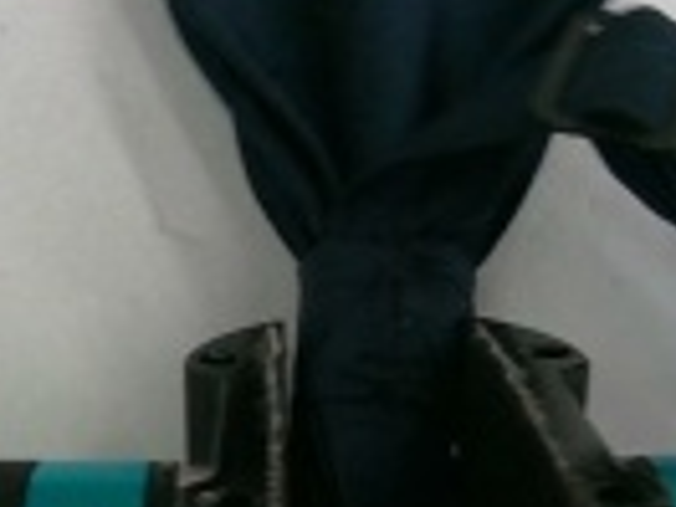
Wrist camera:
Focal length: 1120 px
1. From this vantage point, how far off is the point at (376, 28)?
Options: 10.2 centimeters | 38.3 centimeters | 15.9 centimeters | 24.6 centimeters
10.2 centimeters
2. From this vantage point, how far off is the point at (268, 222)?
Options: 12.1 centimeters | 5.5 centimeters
12.1 centimeters
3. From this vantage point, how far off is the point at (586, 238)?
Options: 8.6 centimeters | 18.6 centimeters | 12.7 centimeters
12.7 centimeters
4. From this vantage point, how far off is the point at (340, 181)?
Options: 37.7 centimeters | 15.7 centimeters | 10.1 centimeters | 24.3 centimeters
10.1 centimeters
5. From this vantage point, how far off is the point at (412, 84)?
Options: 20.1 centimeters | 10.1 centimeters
10.1 centimeters
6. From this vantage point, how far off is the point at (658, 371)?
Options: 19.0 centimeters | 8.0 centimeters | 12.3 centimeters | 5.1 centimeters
12.3 centimeters
